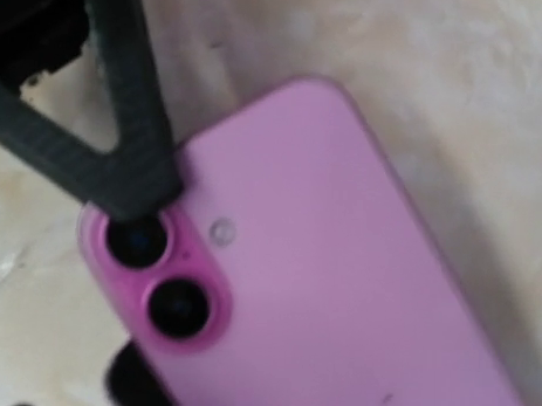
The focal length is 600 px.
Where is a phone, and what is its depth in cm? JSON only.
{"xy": [293, 283], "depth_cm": 13.0}
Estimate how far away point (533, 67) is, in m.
0.249
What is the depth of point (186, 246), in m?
0.127
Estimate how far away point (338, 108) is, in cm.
13.7
